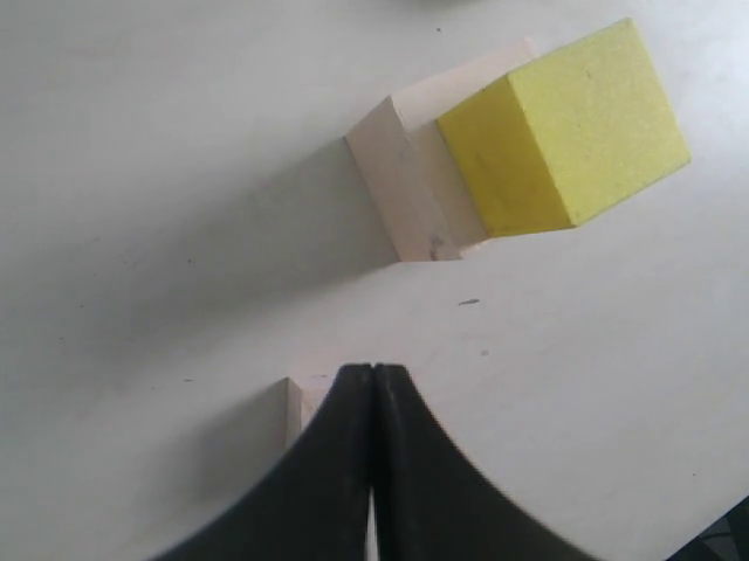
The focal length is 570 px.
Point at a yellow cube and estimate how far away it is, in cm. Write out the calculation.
Position in the image: (574, 131)
Opposite edges: (530, 62), (600, 211)
Size in pixels = √((600 − 530)² + (211 − 62)²) = 165 px
Real size ≈ 5.8 cm
Depth = focal length × real size / size in pixels = 570 × 5.8 / 165 = 20.0 cm
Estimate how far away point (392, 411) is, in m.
0.095
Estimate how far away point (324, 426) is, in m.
0.090
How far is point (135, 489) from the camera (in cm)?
28.8
